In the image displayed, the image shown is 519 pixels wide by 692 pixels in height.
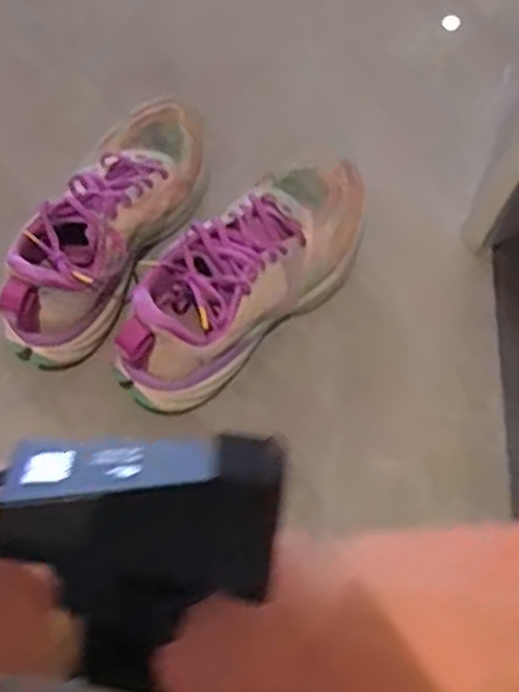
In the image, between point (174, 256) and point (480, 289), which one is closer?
point (174, 256)

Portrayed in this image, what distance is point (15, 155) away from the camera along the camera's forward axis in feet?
2.494

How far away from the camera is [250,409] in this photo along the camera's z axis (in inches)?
25.89

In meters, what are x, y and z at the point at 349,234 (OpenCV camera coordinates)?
(0.075, -0.096, 0.675)

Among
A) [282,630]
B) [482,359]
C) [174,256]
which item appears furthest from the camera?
[482,359]

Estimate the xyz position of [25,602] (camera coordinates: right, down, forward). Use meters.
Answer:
(-0.067, 0.073, 0.230)

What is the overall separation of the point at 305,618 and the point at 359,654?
0.70 inches

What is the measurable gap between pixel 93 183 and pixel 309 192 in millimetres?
188

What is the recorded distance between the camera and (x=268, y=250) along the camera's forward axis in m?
0.628

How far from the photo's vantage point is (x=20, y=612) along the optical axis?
0.231 metres

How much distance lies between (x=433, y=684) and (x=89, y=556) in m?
0.105

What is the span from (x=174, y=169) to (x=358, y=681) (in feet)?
1.647

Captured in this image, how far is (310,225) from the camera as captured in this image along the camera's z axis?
0.667 m

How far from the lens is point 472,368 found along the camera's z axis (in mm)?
688

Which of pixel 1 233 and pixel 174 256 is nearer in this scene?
pixel 174 256

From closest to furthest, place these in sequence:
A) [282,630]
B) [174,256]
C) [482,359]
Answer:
[282,630] < [174,256] < [482,359]

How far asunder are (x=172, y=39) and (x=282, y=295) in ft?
1.157

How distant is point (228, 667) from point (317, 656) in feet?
0.085

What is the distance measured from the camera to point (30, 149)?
2.503 ft

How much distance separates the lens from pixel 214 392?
664mm

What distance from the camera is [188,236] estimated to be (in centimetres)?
59.7

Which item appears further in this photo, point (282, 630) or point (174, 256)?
point (174, 256)

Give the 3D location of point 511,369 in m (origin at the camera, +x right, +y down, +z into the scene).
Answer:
(0.207, 0.016, 0.690)
